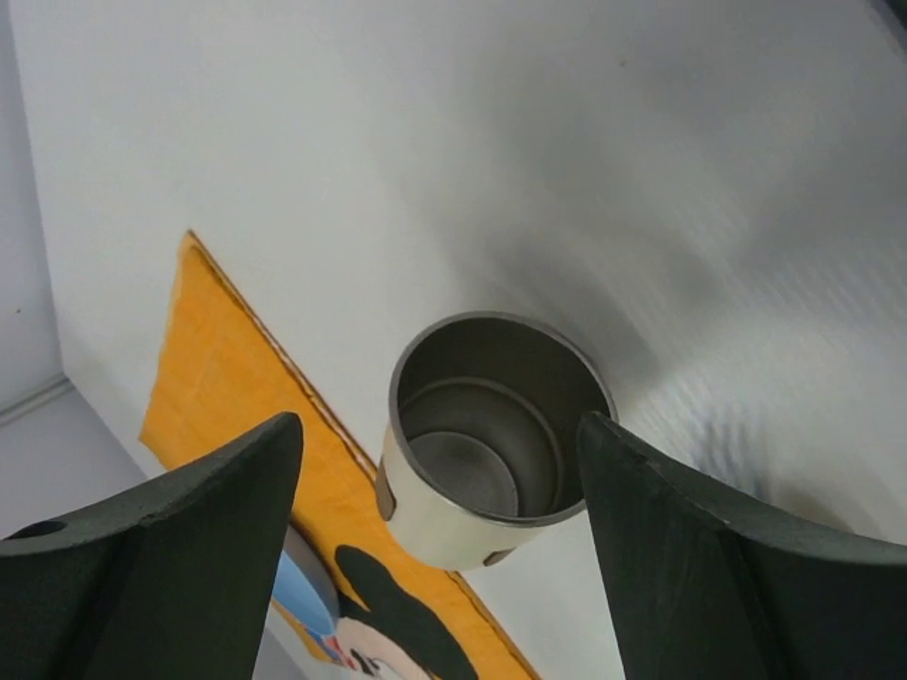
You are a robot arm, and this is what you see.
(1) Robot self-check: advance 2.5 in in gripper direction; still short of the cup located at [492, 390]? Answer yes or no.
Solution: no
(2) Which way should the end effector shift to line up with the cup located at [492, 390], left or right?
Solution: right
